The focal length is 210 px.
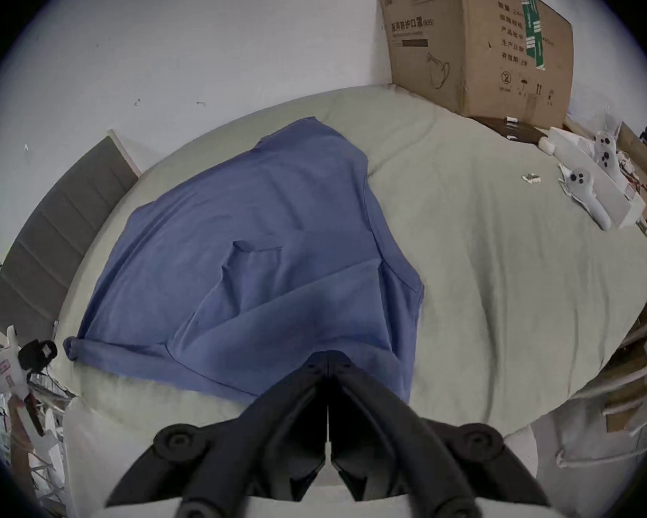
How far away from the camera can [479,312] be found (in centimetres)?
14.7

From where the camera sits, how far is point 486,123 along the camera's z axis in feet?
1.22

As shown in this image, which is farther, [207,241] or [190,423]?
[207,241]

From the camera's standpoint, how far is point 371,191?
261mm

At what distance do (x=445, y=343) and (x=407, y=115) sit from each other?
53.1 cm

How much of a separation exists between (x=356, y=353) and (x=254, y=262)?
0.15 meters

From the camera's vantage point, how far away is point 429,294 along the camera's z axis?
169mm

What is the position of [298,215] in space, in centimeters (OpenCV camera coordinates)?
(-3.1, -5.3, 26.0)

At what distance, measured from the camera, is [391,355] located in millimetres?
143

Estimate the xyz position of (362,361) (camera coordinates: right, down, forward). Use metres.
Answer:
(0.029, 0.075, 0.144)

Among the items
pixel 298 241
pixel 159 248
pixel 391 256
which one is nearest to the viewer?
pixel 391 256

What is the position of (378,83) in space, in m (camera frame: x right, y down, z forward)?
(0.268, -0.866, 0.801)

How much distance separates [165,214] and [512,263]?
57.9 cm

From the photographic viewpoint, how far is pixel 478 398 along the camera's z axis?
108mm

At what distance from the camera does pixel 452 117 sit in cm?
40.6

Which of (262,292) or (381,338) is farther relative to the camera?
(262,292)

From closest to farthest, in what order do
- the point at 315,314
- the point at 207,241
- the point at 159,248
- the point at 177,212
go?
the point at 315,314 < the point at 207,241 < the point at 159,248 < the point at 177,212

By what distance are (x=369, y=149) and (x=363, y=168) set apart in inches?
3.31

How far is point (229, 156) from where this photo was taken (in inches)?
19.35

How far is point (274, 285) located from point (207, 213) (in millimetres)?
213

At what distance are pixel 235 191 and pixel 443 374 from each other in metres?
0.38

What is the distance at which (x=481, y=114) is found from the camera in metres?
0.40

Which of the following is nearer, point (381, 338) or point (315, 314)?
point (381, 338)
